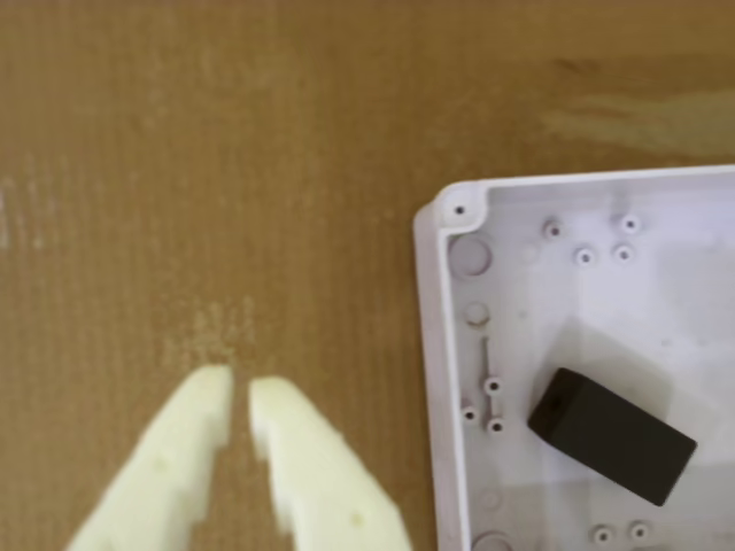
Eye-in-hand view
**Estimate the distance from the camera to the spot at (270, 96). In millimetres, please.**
The distance between the camera and the spot at (270, 96) comes out to 281 millimetres.

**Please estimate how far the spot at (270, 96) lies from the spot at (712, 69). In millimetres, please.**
The segment joining the spot at (270, 96) and the spot at (712, 69) has a length of 128 millimetres.

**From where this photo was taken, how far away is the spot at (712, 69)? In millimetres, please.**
The spot at (712, 69) has a depth from the camera of 290 millimetres.

